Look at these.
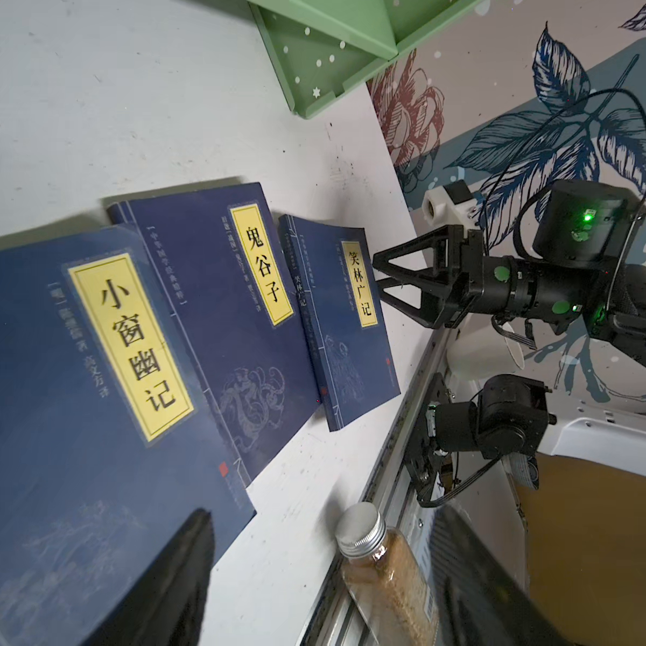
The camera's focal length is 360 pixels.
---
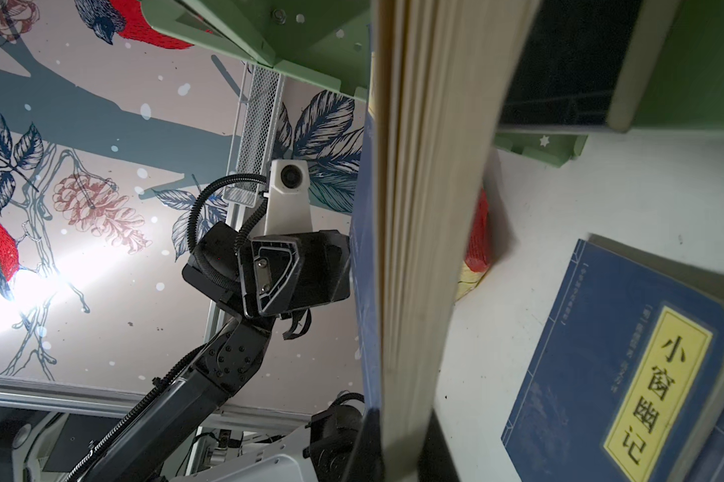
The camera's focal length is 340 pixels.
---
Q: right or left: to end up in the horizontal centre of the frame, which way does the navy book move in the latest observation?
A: left
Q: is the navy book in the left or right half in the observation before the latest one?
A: left
